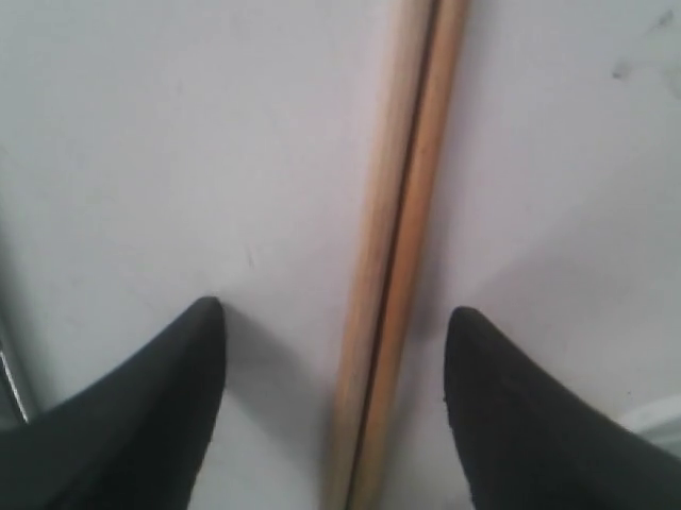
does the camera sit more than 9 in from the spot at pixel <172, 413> no
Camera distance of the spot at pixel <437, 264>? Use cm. 13.2
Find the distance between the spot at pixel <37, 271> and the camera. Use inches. 4.8
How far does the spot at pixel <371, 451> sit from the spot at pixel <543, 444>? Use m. 0.063
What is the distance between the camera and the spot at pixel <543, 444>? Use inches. 3.5
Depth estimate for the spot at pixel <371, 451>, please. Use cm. 14.1
